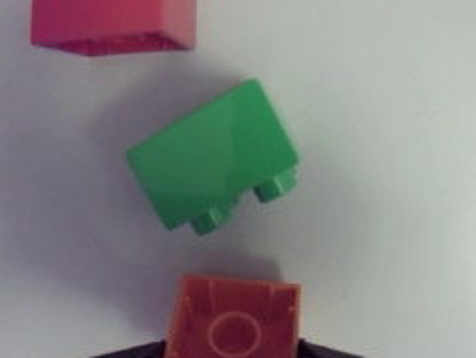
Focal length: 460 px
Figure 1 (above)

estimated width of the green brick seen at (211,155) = 2.0 cm
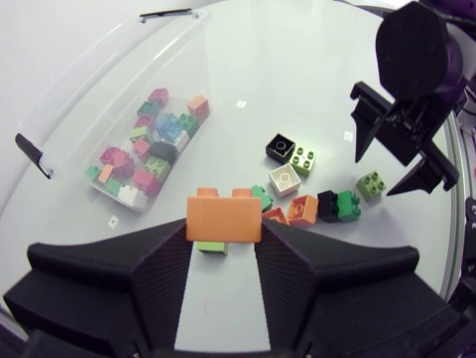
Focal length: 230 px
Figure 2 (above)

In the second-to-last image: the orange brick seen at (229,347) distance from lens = 13.3 cm
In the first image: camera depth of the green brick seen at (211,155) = 9.0 cm
